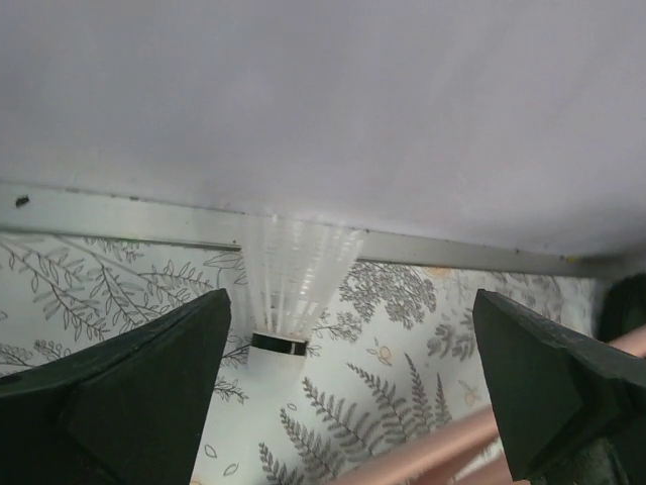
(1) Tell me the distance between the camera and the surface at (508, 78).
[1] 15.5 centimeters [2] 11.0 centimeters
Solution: [1]
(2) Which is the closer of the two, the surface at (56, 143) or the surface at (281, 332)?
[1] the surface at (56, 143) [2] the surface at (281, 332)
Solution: [1]
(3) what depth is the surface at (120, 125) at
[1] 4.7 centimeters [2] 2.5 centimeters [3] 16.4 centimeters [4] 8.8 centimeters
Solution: [3]
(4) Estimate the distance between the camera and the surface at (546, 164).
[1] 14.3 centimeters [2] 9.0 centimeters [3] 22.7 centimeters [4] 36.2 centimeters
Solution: [3]
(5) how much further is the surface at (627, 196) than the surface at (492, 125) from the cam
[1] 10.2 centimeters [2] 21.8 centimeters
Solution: [1]
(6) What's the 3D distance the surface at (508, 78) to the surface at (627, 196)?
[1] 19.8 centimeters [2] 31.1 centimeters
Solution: [1]
